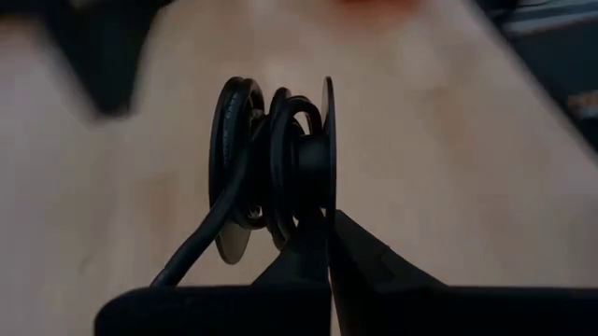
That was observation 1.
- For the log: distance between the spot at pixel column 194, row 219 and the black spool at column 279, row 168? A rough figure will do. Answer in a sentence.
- The spot at pixel column 194, row 219 and the black spool at column 279, row 168 are 13 centimeters apart.
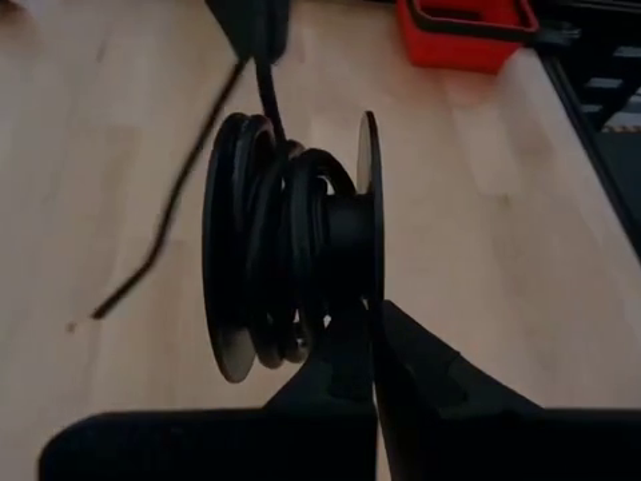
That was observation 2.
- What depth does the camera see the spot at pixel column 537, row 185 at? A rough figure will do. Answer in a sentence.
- The distance between the camera and the spot at pixel column 537, row 185 comes out to 35 centimeters.
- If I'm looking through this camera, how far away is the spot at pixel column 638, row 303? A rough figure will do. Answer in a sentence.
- The range from the camera to the spot at pixel column 638, row 303 is 30 centimeters.
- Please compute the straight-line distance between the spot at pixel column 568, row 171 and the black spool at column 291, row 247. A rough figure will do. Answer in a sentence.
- The spot at pixel column 568, row 171 and the black spool at column 291, row 247 are 34 centimeters apart.
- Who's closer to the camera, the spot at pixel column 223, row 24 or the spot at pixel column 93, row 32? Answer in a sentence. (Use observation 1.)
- Out of the spot at pixel column 223, row 24 and the spot at pixel column 93, row 32, closest to the camera is the spot at pixel column 93, row 32.
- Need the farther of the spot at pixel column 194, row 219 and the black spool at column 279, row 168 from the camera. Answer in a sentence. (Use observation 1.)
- Comparing the black spool at column 279, row 168 and the spot at pixel column 194, row 219, the more distant object is the spot at pixel column 194, row 219.
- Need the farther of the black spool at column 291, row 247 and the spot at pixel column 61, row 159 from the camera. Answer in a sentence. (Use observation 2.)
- Of the black spool at column 291, row 247 and the spot at pixel column 61, row 159, the one sitting further away is the spot at pixel column 61, row 159.
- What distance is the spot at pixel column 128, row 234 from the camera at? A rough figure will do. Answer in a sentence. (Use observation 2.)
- The camera depth at the spot at pixel column 128, row 234 is 28 centimeters.
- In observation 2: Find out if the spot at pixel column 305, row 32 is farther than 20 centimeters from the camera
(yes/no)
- yes
